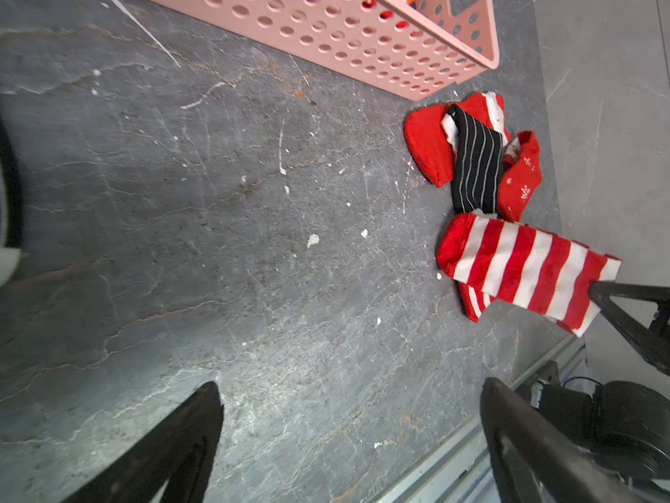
side shift to align with the sock at 534,269: Right by 175 mm.
required lateral move for the pink basket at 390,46: Right.
the pink basket distance to camera: 205 mm.
gripper advance needed to reach the sock at 534,269: 165 mm.
